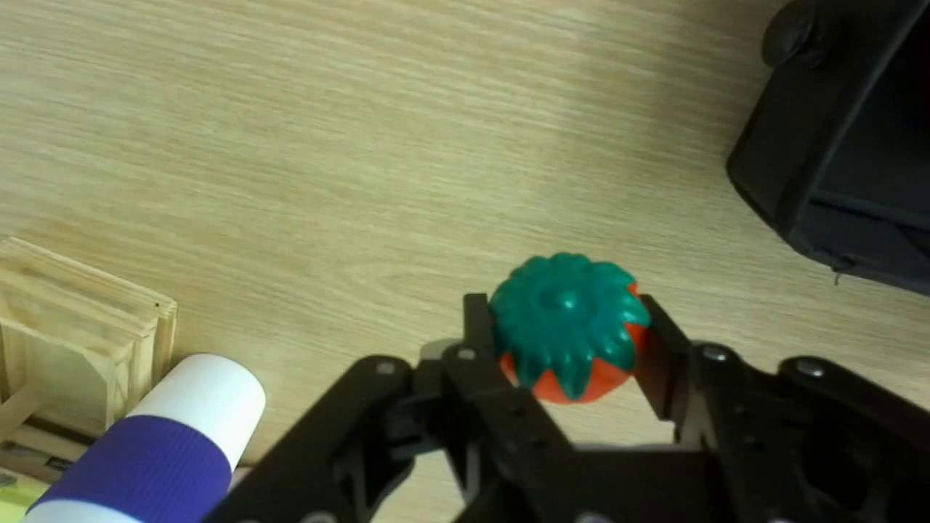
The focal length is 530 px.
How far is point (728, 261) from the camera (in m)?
0.281
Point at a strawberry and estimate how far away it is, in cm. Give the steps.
Pixel: (569, 313)
Opposite edges: (562, 252), (581, 402)
Size in pixels = √((581 − 562)² + (402 − 252)²) = 151 px
True size ≈ 4.3 cm
Distance from the camera = focal length × true size ÷ size in pixels = 530 × 4.3 ÷ 151 = 15.1 cm
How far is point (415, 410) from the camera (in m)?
0.115
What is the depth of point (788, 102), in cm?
20.6
